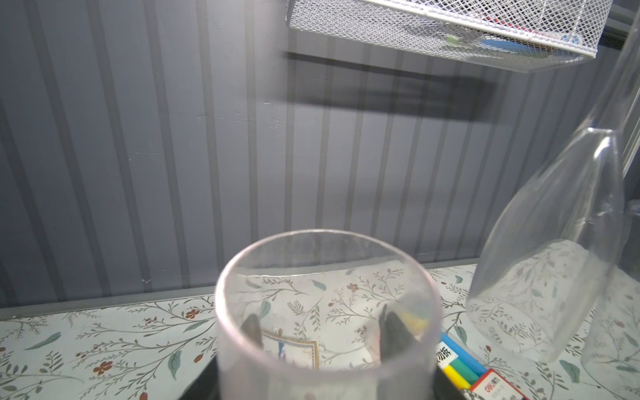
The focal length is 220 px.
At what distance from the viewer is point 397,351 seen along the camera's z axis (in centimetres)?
7.3

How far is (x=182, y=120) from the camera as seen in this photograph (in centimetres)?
30.9

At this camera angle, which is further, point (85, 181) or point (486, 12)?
point (85, 181)

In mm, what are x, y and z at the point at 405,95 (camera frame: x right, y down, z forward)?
(142, -164, 374)

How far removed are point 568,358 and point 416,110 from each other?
38.2 cm

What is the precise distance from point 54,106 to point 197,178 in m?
0.17

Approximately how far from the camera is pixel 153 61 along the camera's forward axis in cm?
28.1

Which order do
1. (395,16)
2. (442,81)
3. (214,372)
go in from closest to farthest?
(214,372)
(395,16)
(442,81)

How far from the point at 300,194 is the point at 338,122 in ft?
0.41

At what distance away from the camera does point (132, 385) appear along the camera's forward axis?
0.23m

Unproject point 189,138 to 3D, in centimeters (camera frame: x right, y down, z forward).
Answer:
(-18.6, -8.2, 31.8)

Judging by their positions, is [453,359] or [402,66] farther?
[402,66]

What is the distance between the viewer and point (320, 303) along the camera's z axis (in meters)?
0.11

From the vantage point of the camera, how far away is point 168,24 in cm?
27.4

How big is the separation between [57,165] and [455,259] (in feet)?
2.37

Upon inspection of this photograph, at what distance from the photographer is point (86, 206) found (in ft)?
1.03

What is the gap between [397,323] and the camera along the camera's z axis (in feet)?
0.27

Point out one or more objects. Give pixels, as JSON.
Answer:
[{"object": "wine glass", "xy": [322, 294]}]
